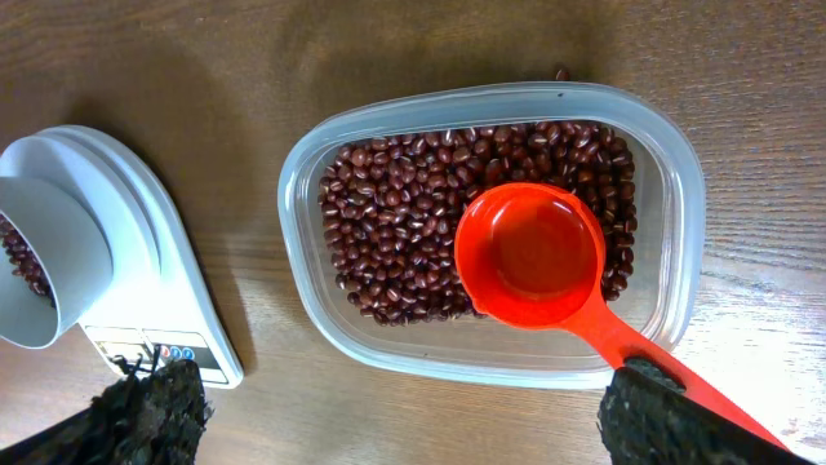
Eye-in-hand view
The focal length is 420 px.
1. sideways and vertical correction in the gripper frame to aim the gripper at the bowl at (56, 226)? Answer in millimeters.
Left: 218 mm / down: 32 mm
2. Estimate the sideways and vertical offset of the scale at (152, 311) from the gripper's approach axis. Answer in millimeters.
Left: 203 mm / down: 122 mm
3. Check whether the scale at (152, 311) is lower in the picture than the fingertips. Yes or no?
No
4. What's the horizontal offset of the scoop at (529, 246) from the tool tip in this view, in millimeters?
Right: 51 mm
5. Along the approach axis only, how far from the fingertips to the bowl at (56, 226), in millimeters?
Approximately 159 mm
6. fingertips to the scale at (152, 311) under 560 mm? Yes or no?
Yes
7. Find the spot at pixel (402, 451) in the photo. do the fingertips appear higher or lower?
Higher
